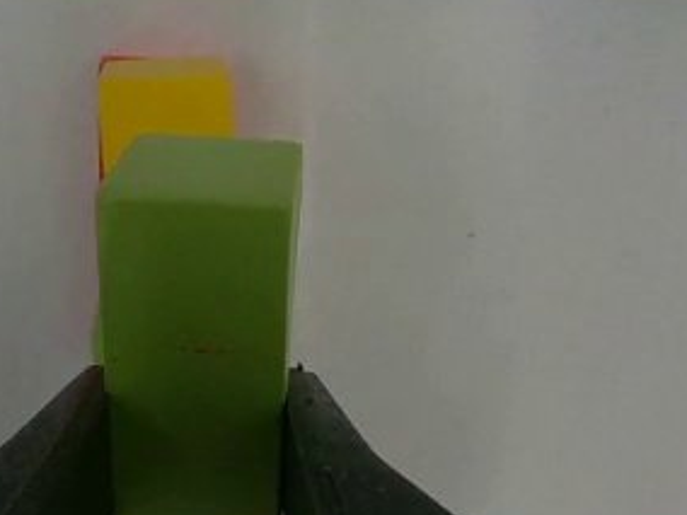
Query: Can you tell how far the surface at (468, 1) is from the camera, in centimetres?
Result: 21.3 cm.
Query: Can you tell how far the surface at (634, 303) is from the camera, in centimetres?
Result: 24.7 cm.
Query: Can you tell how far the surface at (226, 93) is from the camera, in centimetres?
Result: 17.6 cm.
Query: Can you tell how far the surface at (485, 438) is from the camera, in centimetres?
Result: 25.4 cm.
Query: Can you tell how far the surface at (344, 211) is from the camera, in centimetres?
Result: 22.5 cm.
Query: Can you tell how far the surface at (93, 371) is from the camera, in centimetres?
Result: 13.5 cm.
